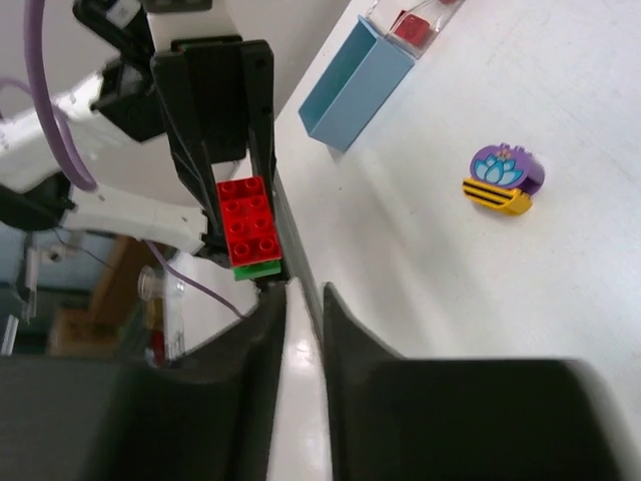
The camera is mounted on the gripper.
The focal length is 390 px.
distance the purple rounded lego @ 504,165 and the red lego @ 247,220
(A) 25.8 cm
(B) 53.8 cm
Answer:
(A) 25.8 cm
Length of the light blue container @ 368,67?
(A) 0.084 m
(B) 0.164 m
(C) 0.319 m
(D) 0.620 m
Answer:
(B) 0.164 m
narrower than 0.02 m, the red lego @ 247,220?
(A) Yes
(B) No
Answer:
(B) No
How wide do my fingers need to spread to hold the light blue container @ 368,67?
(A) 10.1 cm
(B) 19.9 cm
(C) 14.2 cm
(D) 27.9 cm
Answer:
(A) 10.1 cm
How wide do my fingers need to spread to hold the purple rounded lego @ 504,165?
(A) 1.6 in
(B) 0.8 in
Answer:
(A) 1.6 in
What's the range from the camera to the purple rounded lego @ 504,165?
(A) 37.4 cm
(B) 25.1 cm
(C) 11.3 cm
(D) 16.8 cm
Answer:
(A) 37.4 cm
